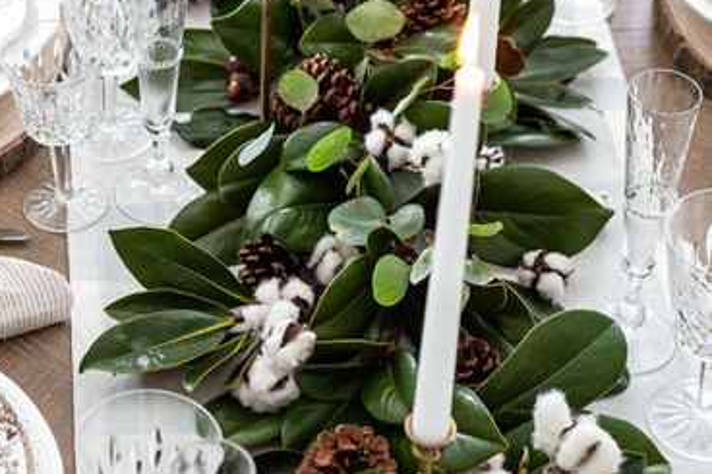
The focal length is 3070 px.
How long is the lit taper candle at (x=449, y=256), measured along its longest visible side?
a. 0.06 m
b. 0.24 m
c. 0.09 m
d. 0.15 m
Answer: b
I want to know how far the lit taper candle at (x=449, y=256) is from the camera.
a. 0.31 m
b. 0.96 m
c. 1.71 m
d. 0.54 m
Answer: c
